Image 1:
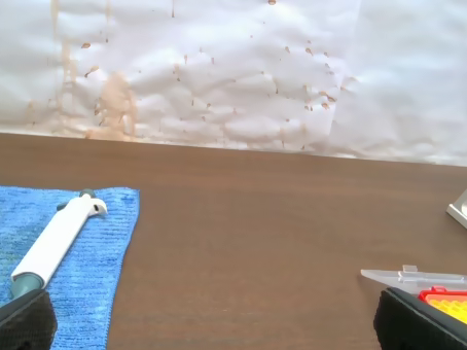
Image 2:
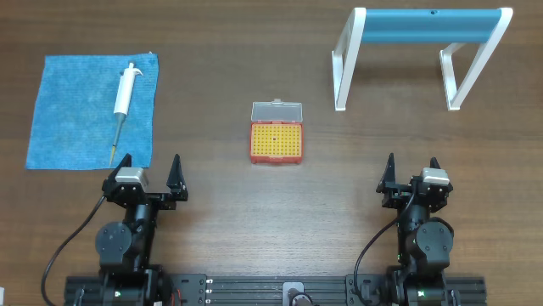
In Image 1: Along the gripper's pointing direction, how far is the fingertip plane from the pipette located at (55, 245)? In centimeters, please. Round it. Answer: 19
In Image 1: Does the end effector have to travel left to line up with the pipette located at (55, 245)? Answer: yes
